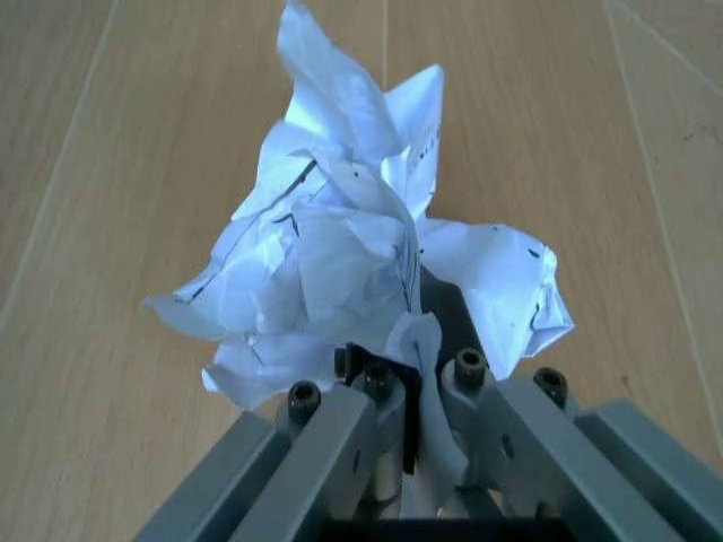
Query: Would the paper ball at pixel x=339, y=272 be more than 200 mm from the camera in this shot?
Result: No.
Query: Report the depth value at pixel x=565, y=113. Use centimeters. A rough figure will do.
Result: 21 cm.
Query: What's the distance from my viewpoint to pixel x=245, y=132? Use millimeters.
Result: 191 mm.
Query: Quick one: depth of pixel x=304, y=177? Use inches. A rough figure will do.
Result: 5 in.
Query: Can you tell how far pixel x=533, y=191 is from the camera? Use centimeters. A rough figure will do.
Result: 19 cm.
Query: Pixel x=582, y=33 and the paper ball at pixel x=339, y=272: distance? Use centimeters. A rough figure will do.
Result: 22 cm.
